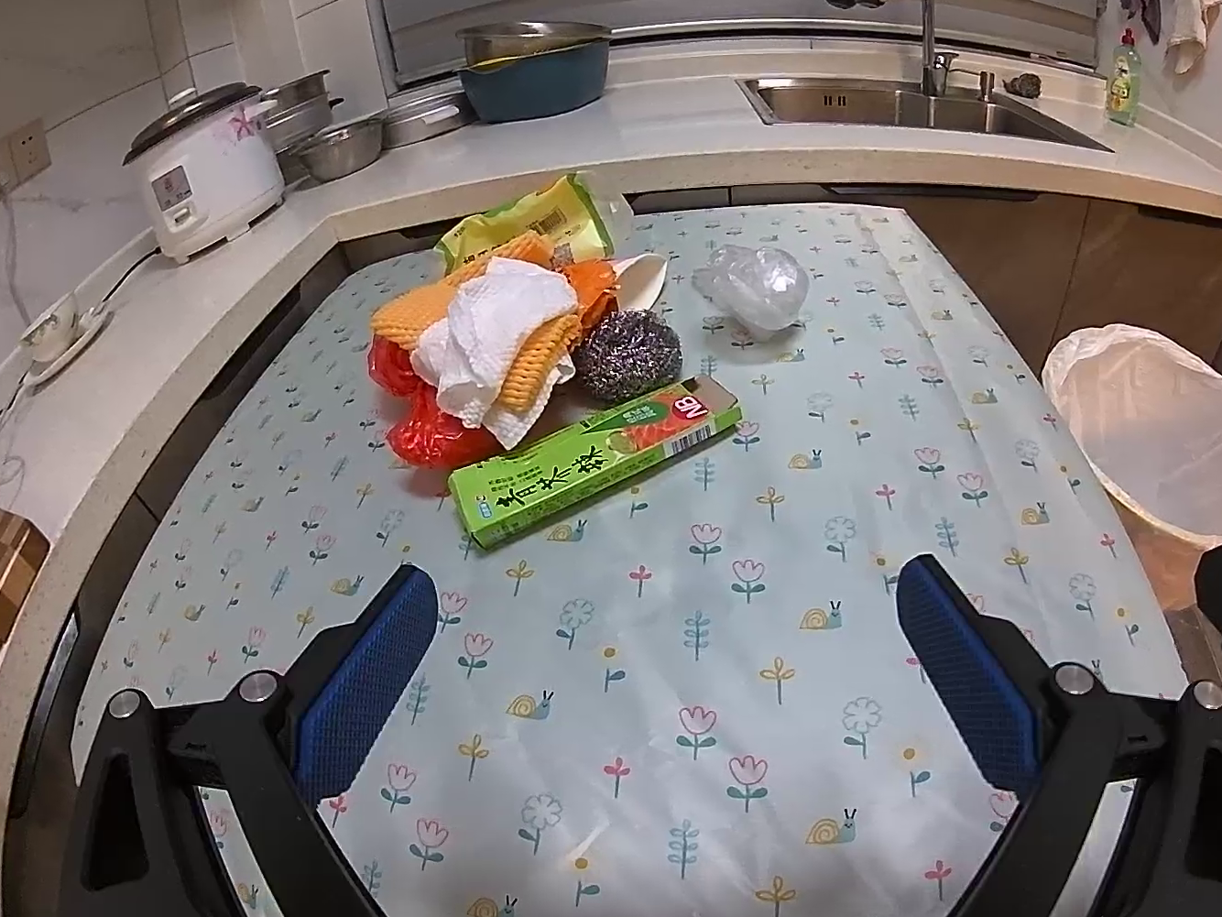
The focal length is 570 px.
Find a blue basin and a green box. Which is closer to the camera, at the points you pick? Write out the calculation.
Blue basin: at (536, 70), depth ≈ 77.0 cm
Green box: at (595, 460), depth ≈ 30.0 cm
Compare the depths: 30.0 < 77.0
Closer to the camera: green box
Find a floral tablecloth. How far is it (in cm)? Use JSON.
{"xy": [660, 720], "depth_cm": 20.8}
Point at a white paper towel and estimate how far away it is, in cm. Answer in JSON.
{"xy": [494, 338], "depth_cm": 30.1}
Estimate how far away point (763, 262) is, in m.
0.371
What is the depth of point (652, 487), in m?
0.308
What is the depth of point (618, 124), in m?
0.722
